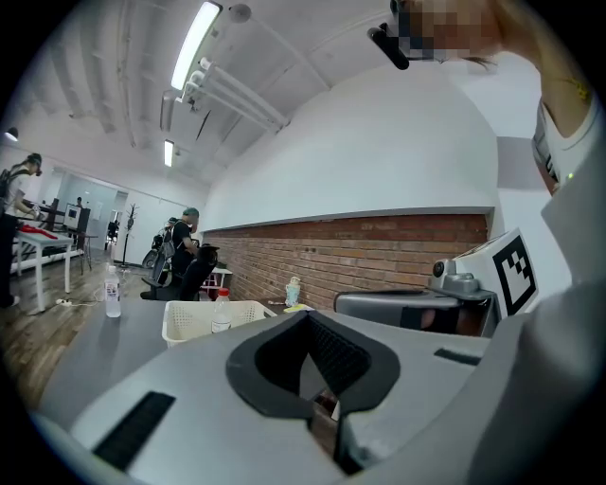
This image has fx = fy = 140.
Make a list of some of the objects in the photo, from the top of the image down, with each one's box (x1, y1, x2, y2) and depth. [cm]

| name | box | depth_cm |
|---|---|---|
| black office chair | [141, 244, 219, 301] | 109.4 |
| clear plastic bottle | [211, 288, 232, 333] | 37.3 |
| white plastic basket | [162, 301, 276, 348] | 38.9 |

